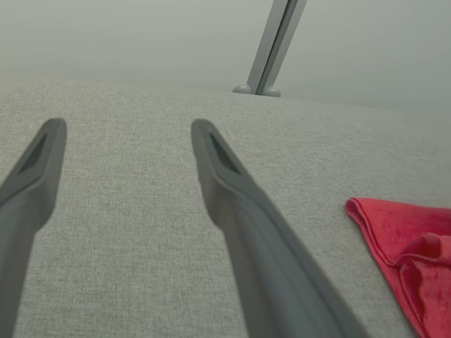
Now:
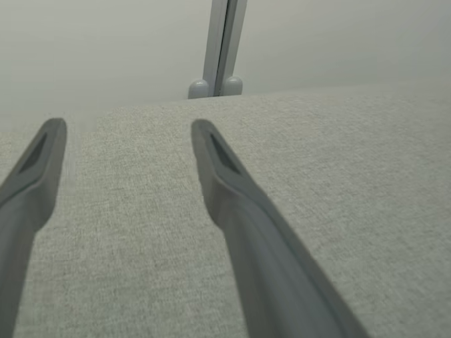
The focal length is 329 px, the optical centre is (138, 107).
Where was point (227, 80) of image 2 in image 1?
[268, 89]
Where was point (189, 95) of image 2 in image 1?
[232, 94]
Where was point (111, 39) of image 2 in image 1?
[178, 37]
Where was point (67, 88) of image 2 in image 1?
[134, 70]
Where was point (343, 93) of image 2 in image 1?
[352, 107]
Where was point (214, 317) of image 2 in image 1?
hidden
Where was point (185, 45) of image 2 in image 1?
[238, 52]
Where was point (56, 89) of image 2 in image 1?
[125, 69]
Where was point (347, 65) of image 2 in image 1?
[379, 95]
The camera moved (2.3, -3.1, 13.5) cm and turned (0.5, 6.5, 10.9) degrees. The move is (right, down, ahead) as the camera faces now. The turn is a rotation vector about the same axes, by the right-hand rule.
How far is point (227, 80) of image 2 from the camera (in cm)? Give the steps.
In image 1: (268, 89)
Lens distortion: small
Corrected for the turn = (268, 89) rotated by (-0.5, -6.5, -10.9) degrees = (221, 73)
Disparity in y = 73 - 80 = -7 px, too small to triangulate
Depth by eye ≈ 64.9 cm
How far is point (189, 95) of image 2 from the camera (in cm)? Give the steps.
In image 1: (232, 94)
Lens distortion: small
Corrected for the turn = (232, 94) rotated by (-0.5, -6.5, -10.9) degrees = (189, 84)
Disparity in y = 84 - 95 = -11 px
Pixels from centre = 84 - 107 = -23 px
Depth = (focal length * move down - pixels from centre * move ahead) / disparity = (329 * (-3.1) - (-23) * 13.5) / (-11) = (-1019.9 - (-310.5)) / (-11) = -709.4 / (-11) = 64.5 cm
